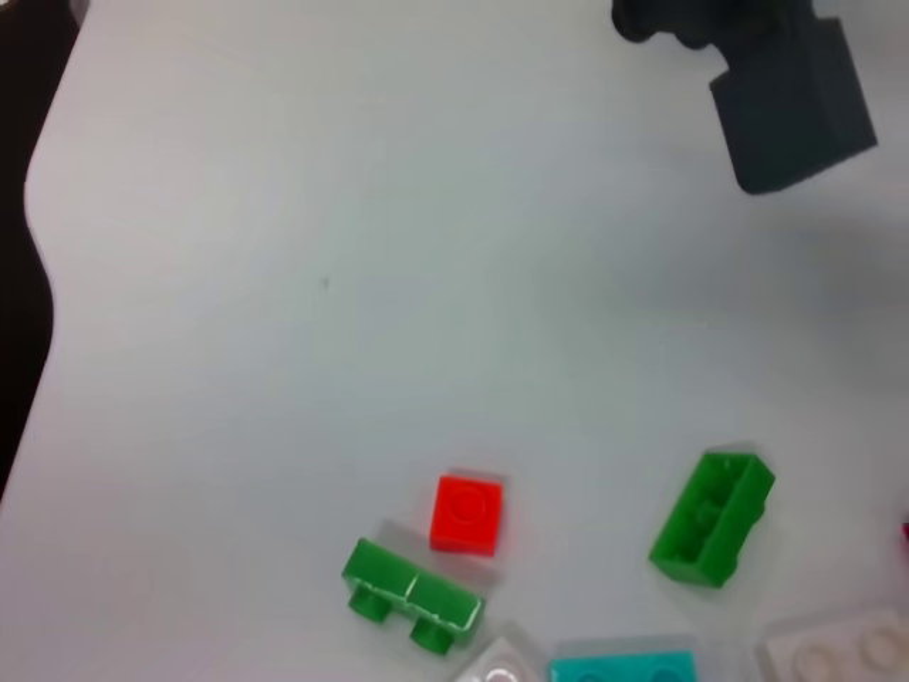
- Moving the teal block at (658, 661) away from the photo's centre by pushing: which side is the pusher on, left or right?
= left
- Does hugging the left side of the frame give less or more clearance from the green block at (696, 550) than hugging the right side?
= more
